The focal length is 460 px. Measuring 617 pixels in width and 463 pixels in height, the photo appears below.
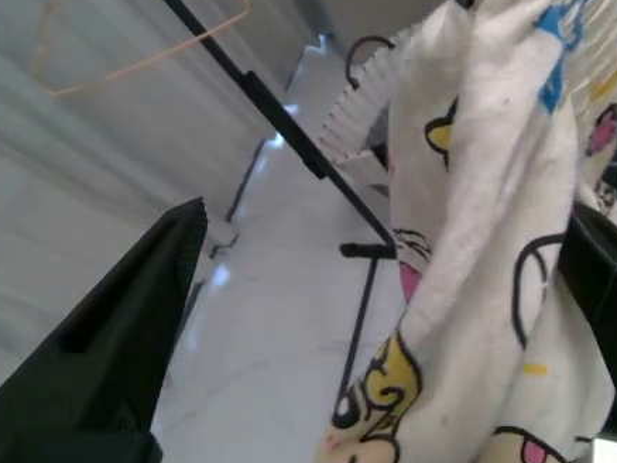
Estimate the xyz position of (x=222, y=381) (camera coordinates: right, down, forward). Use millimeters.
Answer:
(-268, 477, 1482)

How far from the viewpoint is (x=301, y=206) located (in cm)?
168.8

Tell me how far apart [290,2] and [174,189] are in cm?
109.2

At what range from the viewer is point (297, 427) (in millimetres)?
1270

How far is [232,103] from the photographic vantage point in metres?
1.829

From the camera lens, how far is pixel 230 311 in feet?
5.289

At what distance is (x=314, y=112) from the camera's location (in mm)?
1932

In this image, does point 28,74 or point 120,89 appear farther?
point 120,89

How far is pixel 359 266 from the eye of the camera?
142.0 centimetres

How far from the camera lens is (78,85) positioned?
1370 millimetres

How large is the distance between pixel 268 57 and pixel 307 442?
1.543m

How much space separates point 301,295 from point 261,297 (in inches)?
6.25

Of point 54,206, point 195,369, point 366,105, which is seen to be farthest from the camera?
point 195,369

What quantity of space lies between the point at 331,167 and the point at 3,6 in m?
0.969

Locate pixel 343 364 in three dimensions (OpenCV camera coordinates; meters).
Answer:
(0.102, 0.374, 1.286)

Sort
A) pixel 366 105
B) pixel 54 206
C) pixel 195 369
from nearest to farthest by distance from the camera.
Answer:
pixel 366 105
pixel 54 206
pixel 195 369

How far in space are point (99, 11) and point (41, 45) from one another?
215mm

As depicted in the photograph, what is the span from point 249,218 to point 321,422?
84.3 centimetres

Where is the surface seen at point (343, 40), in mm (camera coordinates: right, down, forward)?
(150, -788, 1871)

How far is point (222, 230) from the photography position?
1.724 m

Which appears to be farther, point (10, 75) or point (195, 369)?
point (195, 369)

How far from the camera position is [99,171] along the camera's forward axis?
1.413 metres

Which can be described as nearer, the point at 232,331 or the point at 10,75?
the point at 10,75
